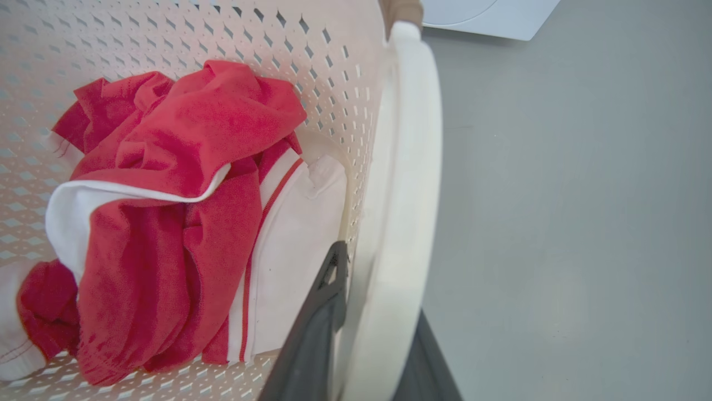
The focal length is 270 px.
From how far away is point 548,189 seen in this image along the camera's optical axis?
0.715 ft

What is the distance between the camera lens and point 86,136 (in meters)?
0.179

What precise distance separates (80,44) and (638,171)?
40.4cm

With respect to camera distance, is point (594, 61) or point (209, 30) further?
point (594, 61)

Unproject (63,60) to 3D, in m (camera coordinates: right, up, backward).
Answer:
(-0.180, 0.100, -0.160)

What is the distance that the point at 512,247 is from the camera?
0.705 feet

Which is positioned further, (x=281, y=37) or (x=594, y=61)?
(x=594, y=61)

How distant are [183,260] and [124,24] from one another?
14.0cm

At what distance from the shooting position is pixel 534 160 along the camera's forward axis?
0.732 feet

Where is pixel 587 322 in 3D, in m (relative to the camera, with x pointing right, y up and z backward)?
(0.177, -0.076, -0.201)

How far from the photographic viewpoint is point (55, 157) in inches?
6.90

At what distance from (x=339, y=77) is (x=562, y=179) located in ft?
0.640

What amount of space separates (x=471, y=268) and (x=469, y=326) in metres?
0.045

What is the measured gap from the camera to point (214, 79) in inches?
5.67

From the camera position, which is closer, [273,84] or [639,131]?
[273,84]

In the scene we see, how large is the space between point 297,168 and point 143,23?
11.6cm

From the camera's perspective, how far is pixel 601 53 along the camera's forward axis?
229 mm

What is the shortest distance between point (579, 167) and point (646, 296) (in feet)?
0.396

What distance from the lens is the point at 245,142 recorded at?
5.64 inches

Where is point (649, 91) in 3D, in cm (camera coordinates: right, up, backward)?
(25.1, 11.1, -21.8)

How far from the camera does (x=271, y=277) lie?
0.174 meters
